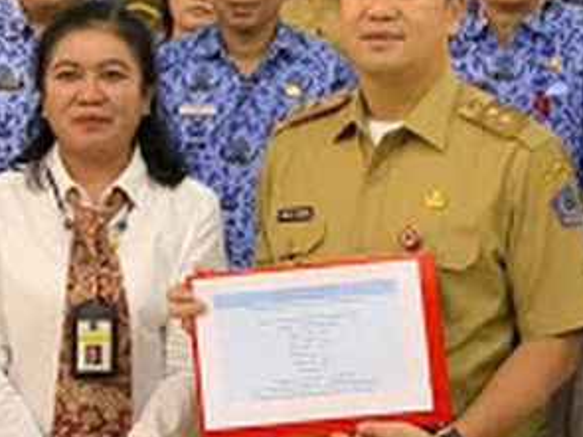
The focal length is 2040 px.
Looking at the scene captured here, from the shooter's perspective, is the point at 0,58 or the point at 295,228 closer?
the point at 295,228

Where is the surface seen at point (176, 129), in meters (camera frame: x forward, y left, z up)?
(4.63, 0.26, 0.20)

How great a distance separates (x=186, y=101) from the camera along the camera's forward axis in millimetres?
4670

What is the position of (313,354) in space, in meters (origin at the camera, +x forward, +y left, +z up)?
(2.97, -0.03, -0.20)

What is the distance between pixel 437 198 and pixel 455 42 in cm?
203

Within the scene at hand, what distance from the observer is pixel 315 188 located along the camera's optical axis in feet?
10.4

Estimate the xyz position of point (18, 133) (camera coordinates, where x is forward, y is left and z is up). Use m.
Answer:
(4.58, 0.61, 0.19)

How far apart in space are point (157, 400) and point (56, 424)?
17 centimetres

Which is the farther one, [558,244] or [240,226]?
[240,226]

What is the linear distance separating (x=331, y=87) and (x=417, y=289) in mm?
1791

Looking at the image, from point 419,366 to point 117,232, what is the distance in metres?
0.61

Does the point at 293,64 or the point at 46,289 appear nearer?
the point at 46,289

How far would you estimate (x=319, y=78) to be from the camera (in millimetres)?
4685

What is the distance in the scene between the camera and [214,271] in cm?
305

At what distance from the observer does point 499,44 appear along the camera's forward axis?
4986 mm

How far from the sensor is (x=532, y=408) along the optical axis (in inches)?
120

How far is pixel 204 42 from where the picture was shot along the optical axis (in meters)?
4.75

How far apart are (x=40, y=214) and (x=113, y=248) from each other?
13 cm

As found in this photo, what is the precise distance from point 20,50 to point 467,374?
6.20ft

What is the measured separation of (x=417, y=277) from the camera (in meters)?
2.92

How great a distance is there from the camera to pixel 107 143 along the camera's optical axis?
327cm
